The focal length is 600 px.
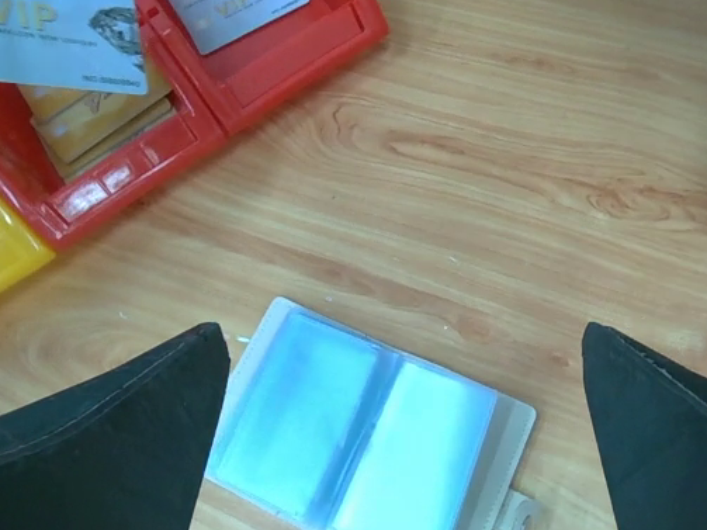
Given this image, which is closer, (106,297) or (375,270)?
(375,270)

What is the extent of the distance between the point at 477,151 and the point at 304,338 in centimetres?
15.4

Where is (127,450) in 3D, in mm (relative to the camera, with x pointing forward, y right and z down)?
(101, -37, 30)

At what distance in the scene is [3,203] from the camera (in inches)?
13.61

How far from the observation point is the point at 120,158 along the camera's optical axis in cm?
36.2

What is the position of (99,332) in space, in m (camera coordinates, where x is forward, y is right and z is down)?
(0.371, -0.150, 0.040)

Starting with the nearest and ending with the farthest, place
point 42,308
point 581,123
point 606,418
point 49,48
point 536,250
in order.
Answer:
point 606,418 < point 49,48 < point 536,250 < point 581,123 < point 42,308

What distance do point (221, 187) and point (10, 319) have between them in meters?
0.151

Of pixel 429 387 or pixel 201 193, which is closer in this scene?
pixel 429 387

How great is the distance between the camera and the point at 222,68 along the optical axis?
422 millimetres

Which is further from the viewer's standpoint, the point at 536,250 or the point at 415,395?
the point at 536,250

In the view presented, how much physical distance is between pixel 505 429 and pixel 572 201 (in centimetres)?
13.8

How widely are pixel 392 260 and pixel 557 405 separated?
12.1cm

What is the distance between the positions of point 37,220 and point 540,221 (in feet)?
0.937

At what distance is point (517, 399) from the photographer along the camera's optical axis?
0.309 meters

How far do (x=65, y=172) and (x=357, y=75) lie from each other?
0.202m

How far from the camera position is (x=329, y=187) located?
1.237 ft

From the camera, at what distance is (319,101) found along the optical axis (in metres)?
0.401

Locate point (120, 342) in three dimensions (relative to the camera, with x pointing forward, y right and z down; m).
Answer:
(0.366, -0.136, 0.046)

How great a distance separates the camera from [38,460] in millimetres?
78

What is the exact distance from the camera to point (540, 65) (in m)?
0.380

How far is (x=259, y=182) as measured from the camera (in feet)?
1.272

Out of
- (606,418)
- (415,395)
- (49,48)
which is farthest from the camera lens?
(415,395)
